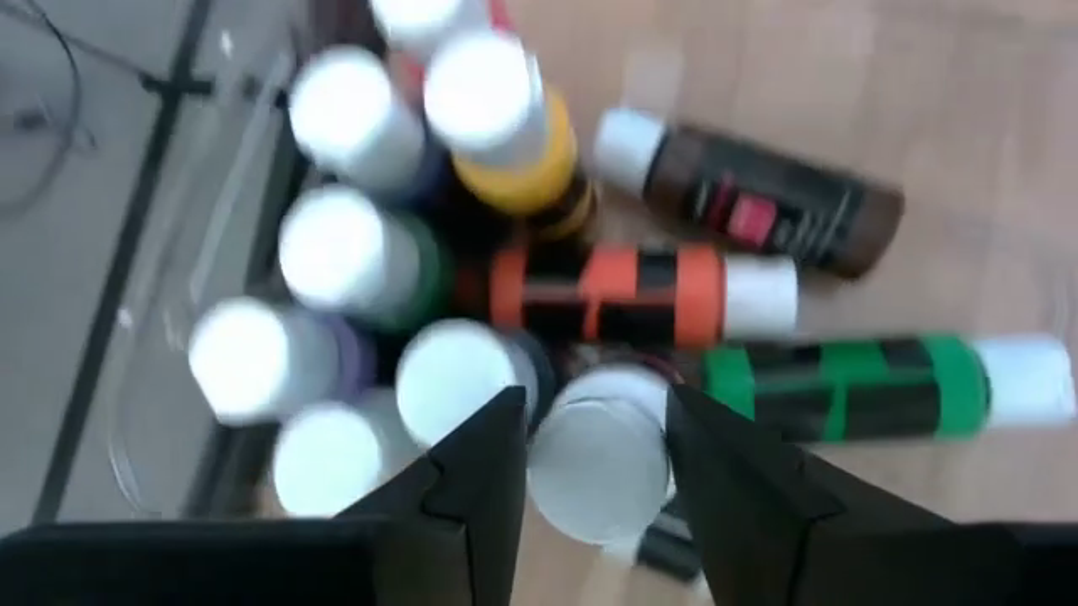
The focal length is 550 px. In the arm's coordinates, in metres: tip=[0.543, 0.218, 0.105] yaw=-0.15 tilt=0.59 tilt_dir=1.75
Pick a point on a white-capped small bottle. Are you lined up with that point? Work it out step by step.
White-capped small bottle: at (593, 458)
Where the gripper would land: (593, 403)
Offset right in the picture ~ 0.001 m
Offset up in the picture ~ -0.010 m
Picture right, in the arm's axes = (cos(yaw), sin(yaw)) = (cos(-0.15), sin(-0.15)) = (0.989, -0.149)
Picture up, in the arm's axes = (-sin(yaw), cos(yaw)) = (0.149, 0.989)
Move = offset right * picture right + offset up * picture up = 0.001 * (0.989, -0.149) + (-0.010) * (0.149, 0.989) = (-0.001, -0.010) m
Goal = tip + move = (0.543, 0.218) + (-0.001, -0.010) = (0.542, 0.208) m
Length of the move = sqrt((-0.001)**2 + (-0.010)**2) = 0.010 m
Lined up (within 0.02 m)? 0.010 < 0.02, so yes
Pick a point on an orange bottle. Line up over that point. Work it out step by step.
Orange bottle: at (632, 290)
Where the gripper would land: (593, 403)
Offset right in the picture ~ 0.006 m
Offset up in the picture ~ 0.032 m
Picture right, in the arm's axes = (cos(yaw), sin(yaw)) = (cos(-0.15), sin(-0.15)) = (0.989, -0.149)
Picture up, in the arm's axes = (-sin(yaw), cos(yaw)) = (0.149, 0.989)
Move = offset right * picture right + offset up * picture up = 0.006 * (0.989, -0.149) + 0.032 * (0.149, 0.989) = (0.011, 0.031) m
Goal = tip + move = (0.543, 0.218) + (0.011, 0.031) = (0.554, 0.249) m
Length of the move = sqrt(0.011**2 + 0.031**2) = 0.033 m
Lined up before moving (within 0.02 m)? 0.033 >= 0.02, so no
